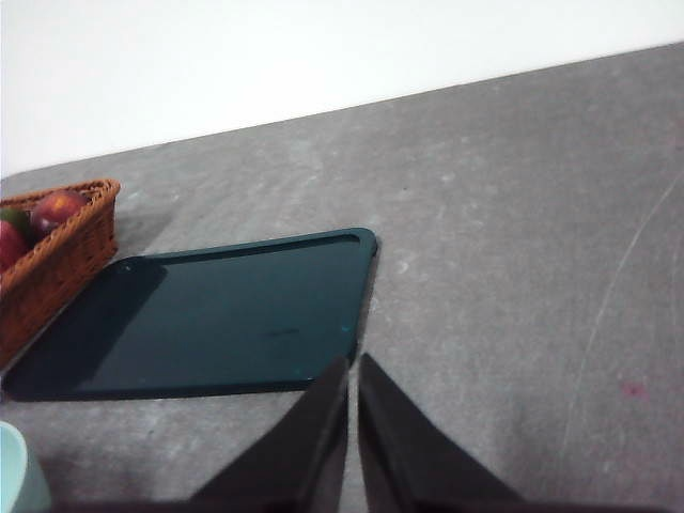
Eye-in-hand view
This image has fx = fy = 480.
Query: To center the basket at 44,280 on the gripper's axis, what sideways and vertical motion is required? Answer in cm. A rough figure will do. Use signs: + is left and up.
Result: [+25, -9]
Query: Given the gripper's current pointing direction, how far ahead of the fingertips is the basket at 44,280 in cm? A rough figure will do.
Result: 26
